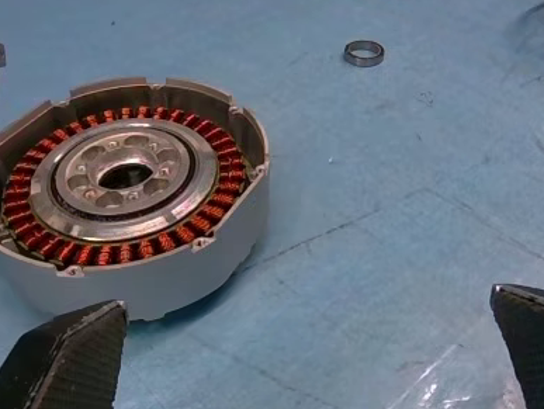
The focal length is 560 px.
> Guess how far the spot at <326, 70> is from the lens. (Unit: centimeters) Leave out the unit.
28.2
> Guess how far the spot at <423, 243> is from the lens. (Unit: centimeters) Leave out the unit.
19.7
> Guess how far the spot at <315, 290> is from the lens. (Unit: centimeters) Leave out the unit.
18.3
